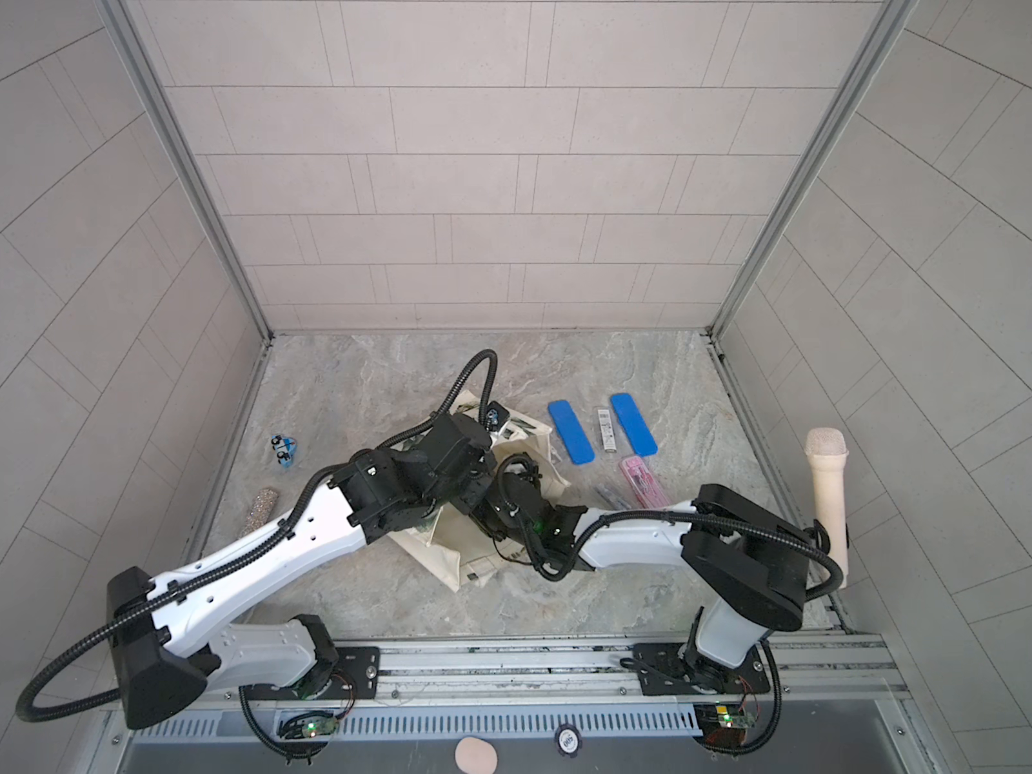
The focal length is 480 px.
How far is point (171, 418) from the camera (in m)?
0.84
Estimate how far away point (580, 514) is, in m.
0.64
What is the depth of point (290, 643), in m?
0.59
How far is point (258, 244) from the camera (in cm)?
104.9
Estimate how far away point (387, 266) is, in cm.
110.8
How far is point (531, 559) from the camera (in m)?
0.65
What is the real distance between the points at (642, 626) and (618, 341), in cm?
65.0
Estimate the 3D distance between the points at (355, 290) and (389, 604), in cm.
69.6
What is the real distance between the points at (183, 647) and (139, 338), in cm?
59.3
